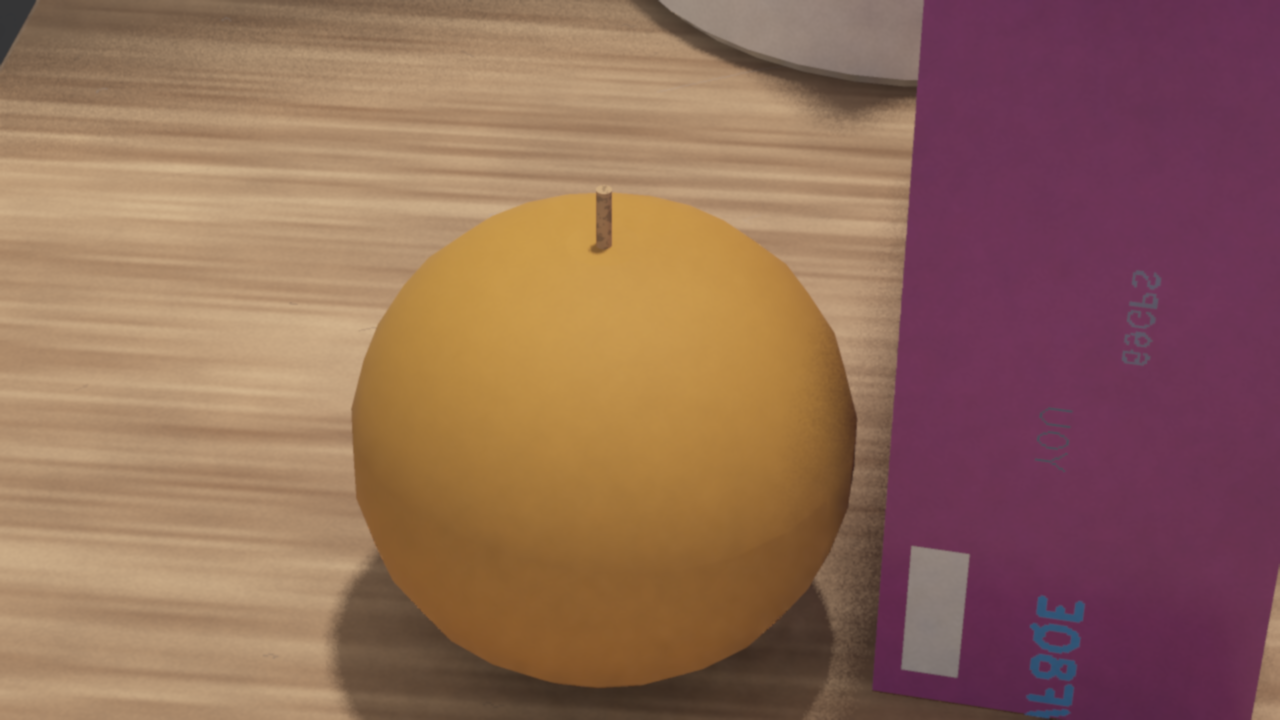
(1) Tell me which of the surface at (684, 18) and the surface at (1098, 402) sits nearer to the lens.
Solution: surface at (1098, 402)
(2) Give me the direct distance from the surface at (1081, 464) to the surface at (1075, 386). (in centimeters) Just the number.
Solution: 1.5
(3) How far is the surface at (1075, 386) from where the picture was taken? (in centimeters) Just the number.
Solution: 42.7
(4) Tell me how far into the scene the surface at (1081, 464) sits, measured from the camera. (in centimeters) Just the number.
Solution: 43.5
(5) Estimate the distance from the camera to the surface at (1179, 126). (in centimeters) Just the number.
Solution: 39.8
